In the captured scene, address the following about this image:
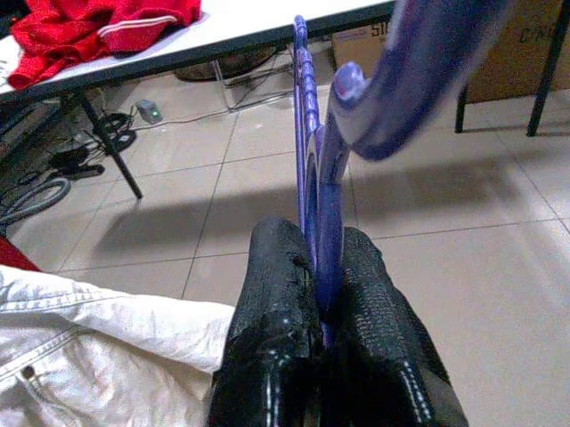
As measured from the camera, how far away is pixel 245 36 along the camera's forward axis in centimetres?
49.5

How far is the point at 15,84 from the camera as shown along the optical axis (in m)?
0.559

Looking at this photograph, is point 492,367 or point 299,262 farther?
point 492,367

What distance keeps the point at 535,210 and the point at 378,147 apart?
117.5cm

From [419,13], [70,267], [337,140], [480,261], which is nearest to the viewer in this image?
[419,13]

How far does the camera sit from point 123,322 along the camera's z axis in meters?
0.308

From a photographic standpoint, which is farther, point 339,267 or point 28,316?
point 28,316

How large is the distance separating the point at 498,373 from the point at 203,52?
2.730 feet

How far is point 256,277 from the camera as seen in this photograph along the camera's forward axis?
6.7 cm

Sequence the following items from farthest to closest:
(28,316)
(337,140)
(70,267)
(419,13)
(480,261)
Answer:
(70,267) > (480,261) > (28,316) > (337,140) > (419,13)

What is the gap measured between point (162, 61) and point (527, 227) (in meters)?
0.985

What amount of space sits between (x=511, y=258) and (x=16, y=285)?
1.022 metres

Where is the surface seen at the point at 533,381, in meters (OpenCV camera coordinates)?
(0.503, 0.343, 0.731)

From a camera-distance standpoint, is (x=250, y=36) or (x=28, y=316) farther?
(x=250, y=36)

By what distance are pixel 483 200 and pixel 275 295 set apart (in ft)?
3.847

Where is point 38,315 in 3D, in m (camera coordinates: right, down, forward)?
(-0.200, 0.084, 0.293)

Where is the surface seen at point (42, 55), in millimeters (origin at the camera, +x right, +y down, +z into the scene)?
(-393, -254, 581)

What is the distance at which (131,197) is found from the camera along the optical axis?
146.6cm

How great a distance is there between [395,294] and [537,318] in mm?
954

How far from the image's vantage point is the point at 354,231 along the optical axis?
0.274 feet

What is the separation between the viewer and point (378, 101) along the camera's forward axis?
48 millimetres

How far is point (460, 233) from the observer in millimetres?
1006

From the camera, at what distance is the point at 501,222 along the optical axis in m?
1.002
